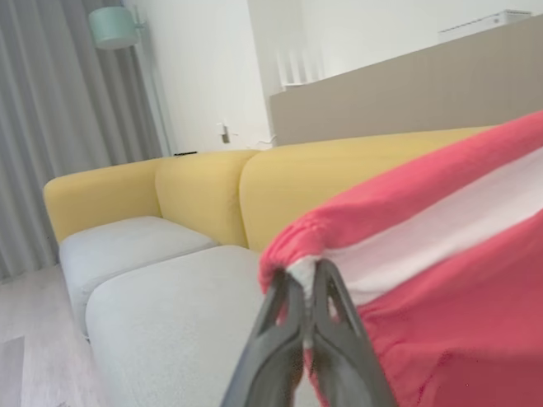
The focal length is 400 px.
the point at (142, 87) range from camera: 3.39 metres
depth to the point at (220, 118): 2.26 metres
range to the point at (145, 201): 2.55 metres
proximity winner the point at (48, 259) vs the point at (278, 216): the point at (278, 216)
